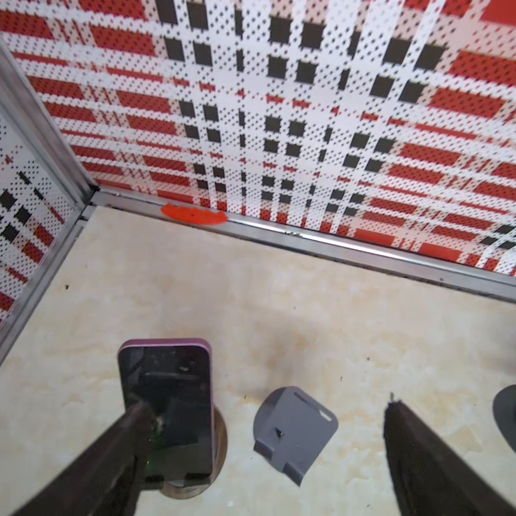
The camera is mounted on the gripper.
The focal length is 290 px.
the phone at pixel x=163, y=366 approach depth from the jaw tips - 4.2 inches.
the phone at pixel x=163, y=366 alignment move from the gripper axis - Left: 3.1 inches, then down: 3.5 inches.
